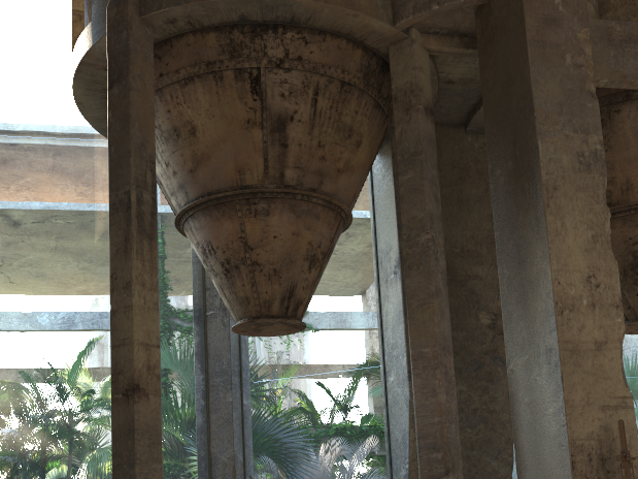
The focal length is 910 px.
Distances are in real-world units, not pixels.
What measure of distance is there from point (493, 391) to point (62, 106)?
19.7 metres

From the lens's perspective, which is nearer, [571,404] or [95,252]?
[571,404]

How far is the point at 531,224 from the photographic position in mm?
7942

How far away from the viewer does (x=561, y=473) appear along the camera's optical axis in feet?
23.5

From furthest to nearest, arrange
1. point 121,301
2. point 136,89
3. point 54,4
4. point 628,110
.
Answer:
1. point 54,4
2. point 628,110
3. point 136,89
4. point 121,301

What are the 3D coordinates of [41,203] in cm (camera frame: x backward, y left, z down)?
(-4692, 1392, -169)

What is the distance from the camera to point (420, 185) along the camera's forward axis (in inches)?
362

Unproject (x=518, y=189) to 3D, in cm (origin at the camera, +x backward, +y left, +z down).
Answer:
(-824, -180, -44)

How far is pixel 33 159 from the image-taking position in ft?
157

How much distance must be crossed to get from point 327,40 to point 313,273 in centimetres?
238

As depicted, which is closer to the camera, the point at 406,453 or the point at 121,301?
the point at 121,301

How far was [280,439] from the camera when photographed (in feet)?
139

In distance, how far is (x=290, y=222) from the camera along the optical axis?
9.63 meters

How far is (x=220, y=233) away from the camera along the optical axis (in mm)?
9710

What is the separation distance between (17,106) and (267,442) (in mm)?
20758

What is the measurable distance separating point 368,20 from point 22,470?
35.1 metres

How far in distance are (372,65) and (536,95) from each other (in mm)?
2389

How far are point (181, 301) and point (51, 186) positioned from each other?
14.8 m

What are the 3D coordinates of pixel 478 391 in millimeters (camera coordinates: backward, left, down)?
(-10770, -1934, 1829)

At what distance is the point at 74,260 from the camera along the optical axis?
165 ft

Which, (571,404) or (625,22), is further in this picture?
(625,22)

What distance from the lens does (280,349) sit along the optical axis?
197 ft

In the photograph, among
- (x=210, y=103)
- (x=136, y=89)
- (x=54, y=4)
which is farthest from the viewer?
(x=54, y=4)
